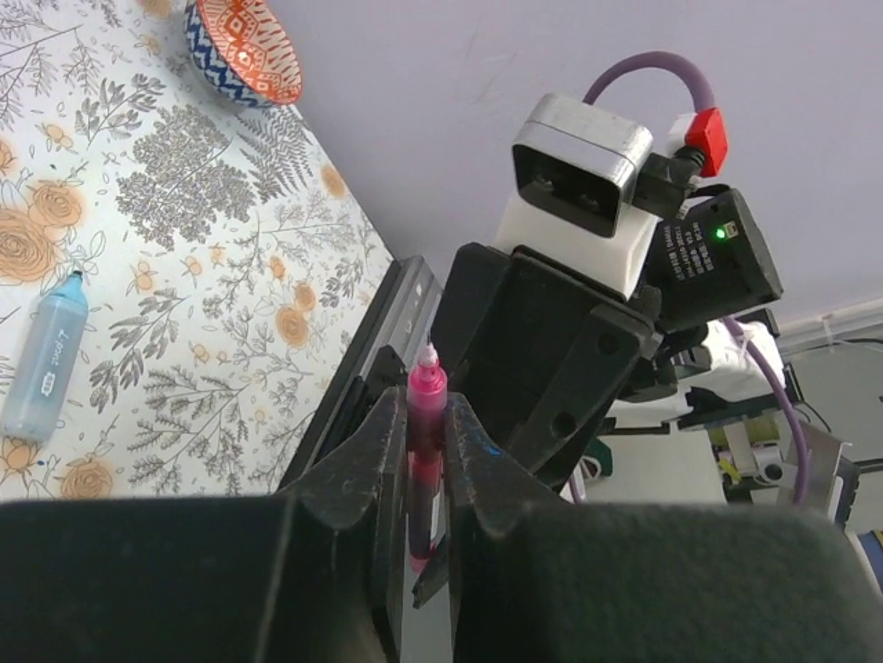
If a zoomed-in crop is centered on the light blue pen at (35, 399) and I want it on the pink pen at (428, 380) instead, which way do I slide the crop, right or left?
right
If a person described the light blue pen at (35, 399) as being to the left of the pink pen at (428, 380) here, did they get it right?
yes
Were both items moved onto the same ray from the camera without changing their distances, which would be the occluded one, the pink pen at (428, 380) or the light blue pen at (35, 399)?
the light blue pen
